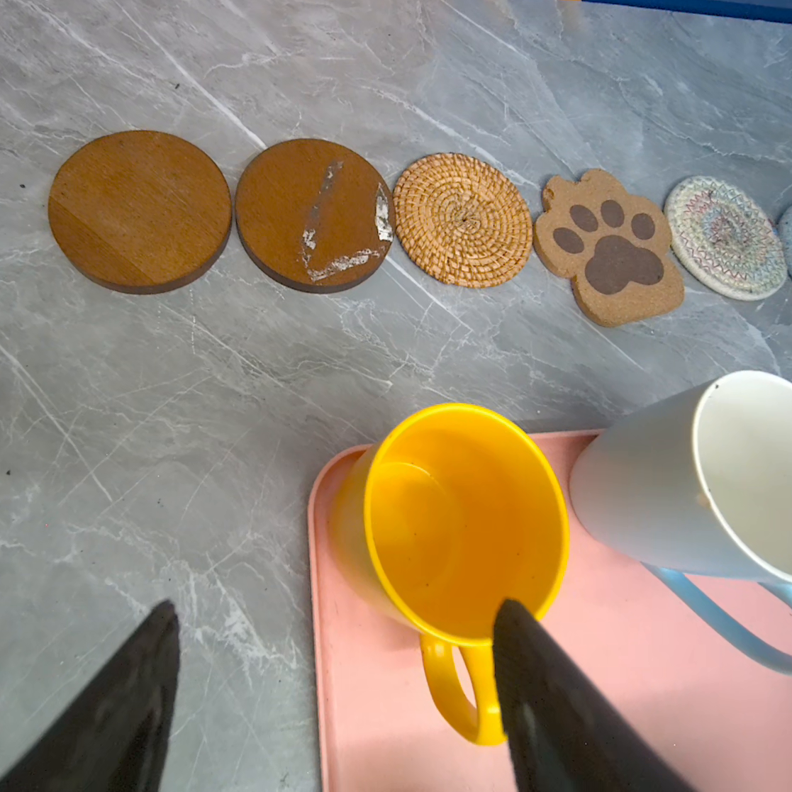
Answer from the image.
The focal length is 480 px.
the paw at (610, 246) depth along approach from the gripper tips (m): 0.291
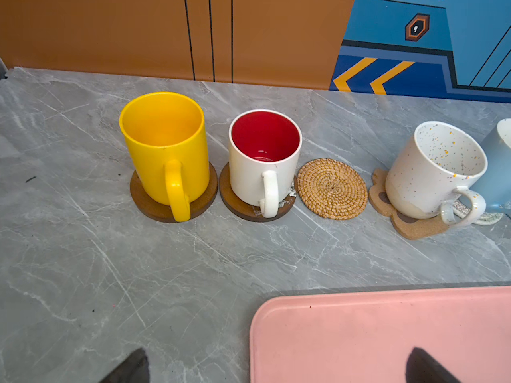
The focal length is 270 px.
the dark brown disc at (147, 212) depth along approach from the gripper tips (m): 0.231
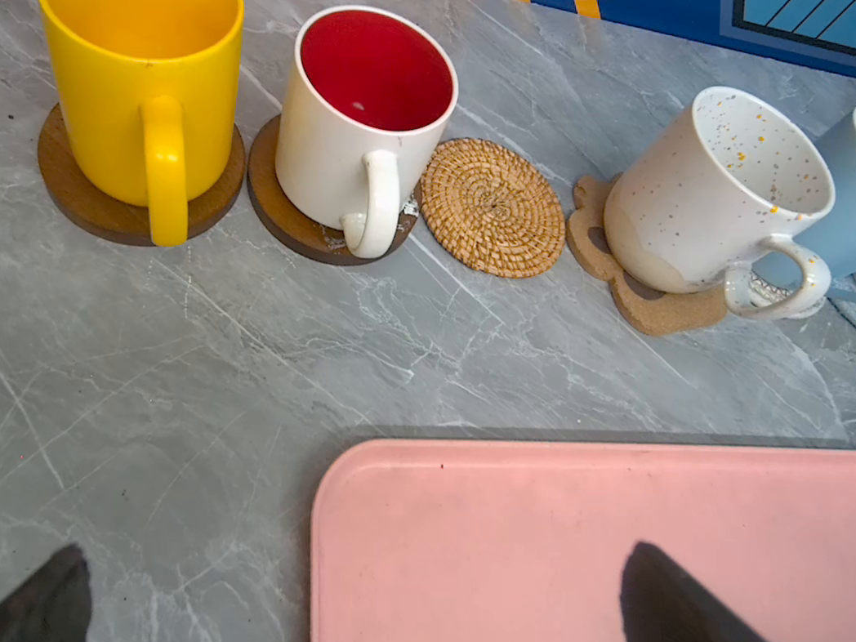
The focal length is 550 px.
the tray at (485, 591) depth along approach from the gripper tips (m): 0.099
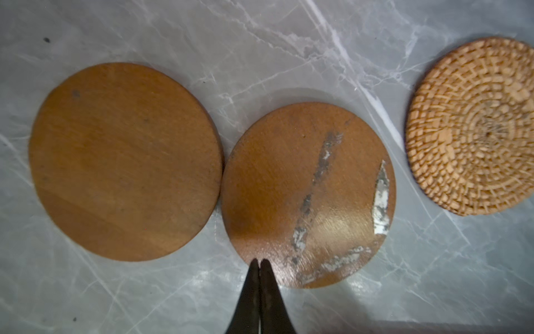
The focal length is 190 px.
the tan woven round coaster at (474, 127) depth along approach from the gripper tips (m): 0.054
